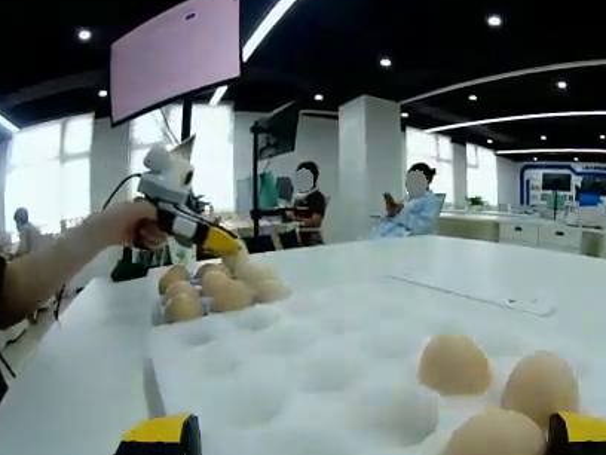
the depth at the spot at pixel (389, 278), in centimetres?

52.0 cm

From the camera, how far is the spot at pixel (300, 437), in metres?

0.114 m

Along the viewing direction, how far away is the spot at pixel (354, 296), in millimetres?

316 mm

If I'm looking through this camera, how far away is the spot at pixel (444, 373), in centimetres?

13.8 cm

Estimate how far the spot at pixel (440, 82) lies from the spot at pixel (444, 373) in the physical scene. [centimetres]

468.1 cm

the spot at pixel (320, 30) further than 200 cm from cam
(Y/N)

Y

